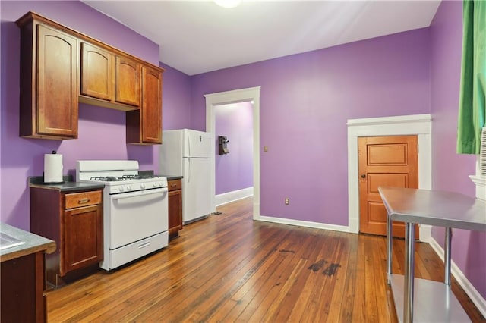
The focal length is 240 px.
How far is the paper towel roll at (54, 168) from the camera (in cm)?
231.4
